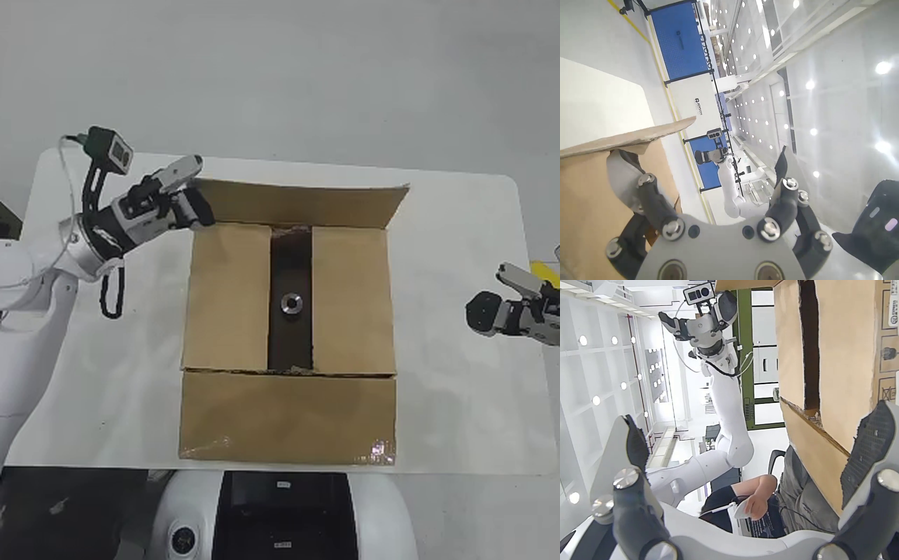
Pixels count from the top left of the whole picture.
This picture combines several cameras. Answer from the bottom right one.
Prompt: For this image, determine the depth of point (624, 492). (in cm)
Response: 7.9cm

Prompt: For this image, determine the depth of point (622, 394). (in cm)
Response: 704.1cm

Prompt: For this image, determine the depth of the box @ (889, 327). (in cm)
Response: 17.4cm

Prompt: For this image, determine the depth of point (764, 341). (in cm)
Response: 200.7cm

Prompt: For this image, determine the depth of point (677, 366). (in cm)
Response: 732.6cm

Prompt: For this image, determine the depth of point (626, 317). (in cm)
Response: 746.9cm

